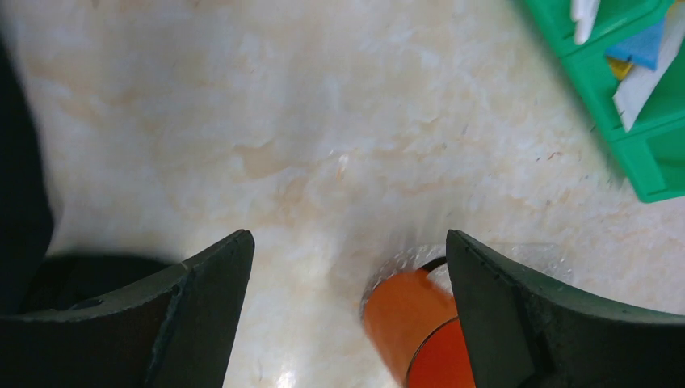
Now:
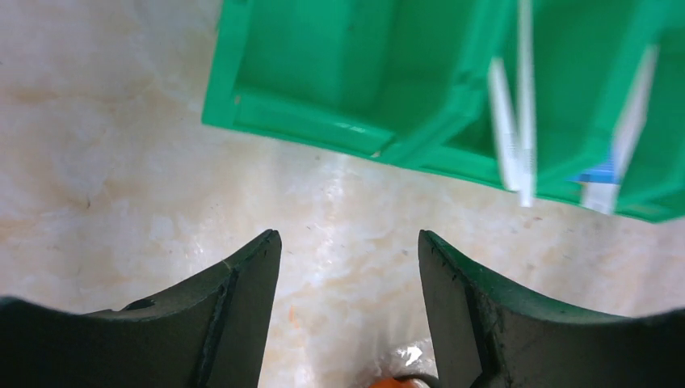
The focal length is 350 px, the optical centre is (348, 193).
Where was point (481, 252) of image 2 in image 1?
[508, 170]
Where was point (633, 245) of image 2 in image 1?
[640, 214]
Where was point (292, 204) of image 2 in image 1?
[360, 62]
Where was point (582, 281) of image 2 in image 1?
[591, 236]
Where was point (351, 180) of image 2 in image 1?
[412, 56]
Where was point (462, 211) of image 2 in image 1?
[497, 121]
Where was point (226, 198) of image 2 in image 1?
[308, 36]
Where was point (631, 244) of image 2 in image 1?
[638, 212]
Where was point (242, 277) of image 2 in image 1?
on the gripper
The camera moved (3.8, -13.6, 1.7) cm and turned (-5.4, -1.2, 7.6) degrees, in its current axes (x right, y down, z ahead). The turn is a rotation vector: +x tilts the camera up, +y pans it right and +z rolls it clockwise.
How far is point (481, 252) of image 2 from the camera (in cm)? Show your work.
In image 1: (508, 170)
Lens distortion: small
Corrected for the turn = (508, 170) rotated by (5.4, 1.2, -7.6) degrees = (512, 114)
Shift in y = 114 - 252 = -138 px
Pixels from centre = 114 - 193 = -79 px
Depth = (focal length * move down - pixels from centre * move ahead) / shift = (350 * (-13.6) - (-79) * 1.7) / (-138) = (-4760 - (-134.3)) / (-138) = -4625.7 / (-138) = 33.5 cm
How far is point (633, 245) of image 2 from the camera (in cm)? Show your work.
In image 1: (640, 214)
Lens distortion: small
Corrected for the turn = (640, 214) rotated by (5.4, 1.2, -7.6) degrees = (652, 141)
Shift in y = 141 - 245 = -104 px
Pixels from centre = 141 - 193 = -52 px
Depth = (focal length * move down - pixels from centre * move ahead) / shift = (350 * (-13.6) - (-52) * 1.7) / (-104) = (-4760 - (-88.4)) / (-104) = -4671.6 / (-104) = 44.9 cm
